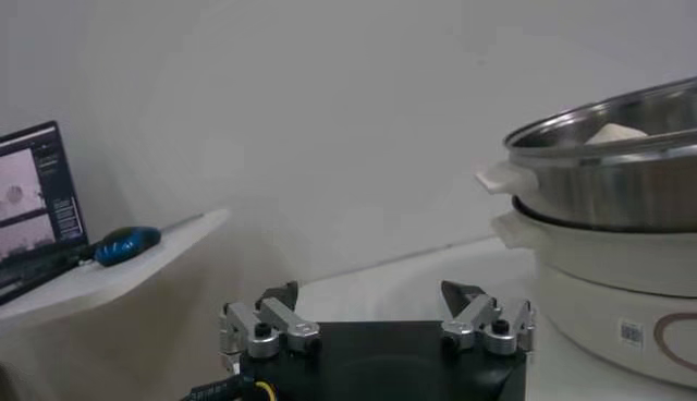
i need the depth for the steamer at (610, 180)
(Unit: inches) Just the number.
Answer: 10.7
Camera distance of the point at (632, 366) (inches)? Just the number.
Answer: 12.2
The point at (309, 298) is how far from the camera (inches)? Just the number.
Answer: 26.8
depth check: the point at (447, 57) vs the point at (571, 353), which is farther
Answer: point at (447, 57)
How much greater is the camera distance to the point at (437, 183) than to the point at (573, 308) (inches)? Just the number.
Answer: 13.5
